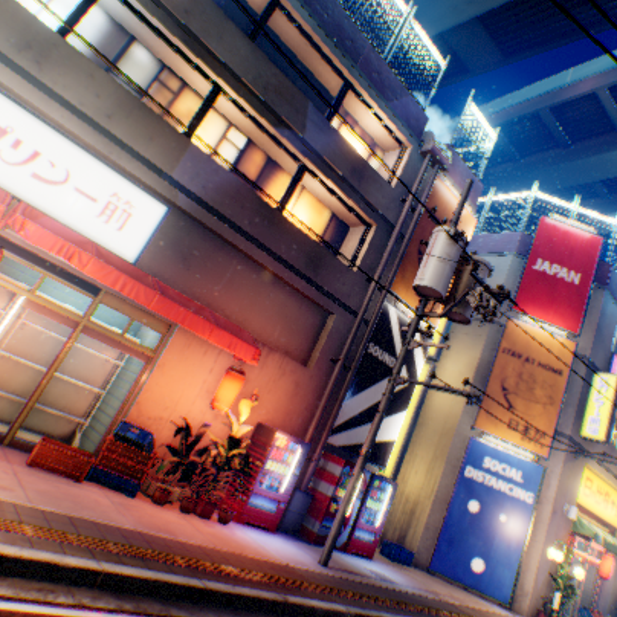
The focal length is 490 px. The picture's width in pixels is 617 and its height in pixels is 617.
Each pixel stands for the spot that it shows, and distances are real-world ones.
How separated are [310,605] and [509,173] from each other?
31159 millimetres

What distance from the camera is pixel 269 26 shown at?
1289cm

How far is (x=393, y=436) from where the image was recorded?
14780 millimetres

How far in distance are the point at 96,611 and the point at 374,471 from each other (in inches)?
407

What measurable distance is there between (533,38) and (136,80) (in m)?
23.4

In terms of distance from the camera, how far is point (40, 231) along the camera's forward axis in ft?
27.7

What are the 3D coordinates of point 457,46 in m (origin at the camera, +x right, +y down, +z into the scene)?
(8.82, -15.47, 27.02)

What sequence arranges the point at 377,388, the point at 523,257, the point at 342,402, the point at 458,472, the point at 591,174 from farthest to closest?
the point at 591,174
the point at 523,257
the point at 458,472
the point at 377,388
the point at 342,402

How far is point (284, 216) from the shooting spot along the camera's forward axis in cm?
1228

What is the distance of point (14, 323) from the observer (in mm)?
10886

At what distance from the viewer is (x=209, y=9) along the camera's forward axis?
10.8 meters

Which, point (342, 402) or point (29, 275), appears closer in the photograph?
point (29, 275)

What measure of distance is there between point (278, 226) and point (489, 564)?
12.4 m

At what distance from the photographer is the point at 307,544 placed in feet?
39.3

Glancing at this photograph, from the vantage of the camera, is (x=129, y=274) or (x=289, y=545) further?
(x=289, y=545)

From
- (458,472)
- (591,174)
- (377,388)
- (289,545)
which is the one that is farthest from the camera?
(591,174)

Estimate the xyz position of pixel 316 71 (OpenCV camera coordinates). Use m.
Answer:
(0.29, -6.86, 13.70)

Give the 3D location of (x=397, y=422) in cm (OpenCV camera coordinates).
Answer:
(279, 342, 1487)

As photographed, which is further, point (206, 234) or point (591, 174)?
point (591, 174)

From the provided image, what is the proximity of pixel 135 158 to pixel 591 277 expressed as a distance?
650 inches

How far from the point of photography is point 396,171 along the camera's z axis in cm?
1478

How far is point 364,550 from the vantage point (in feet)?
43.8

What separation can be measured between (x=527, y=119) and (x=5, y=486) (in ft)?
102
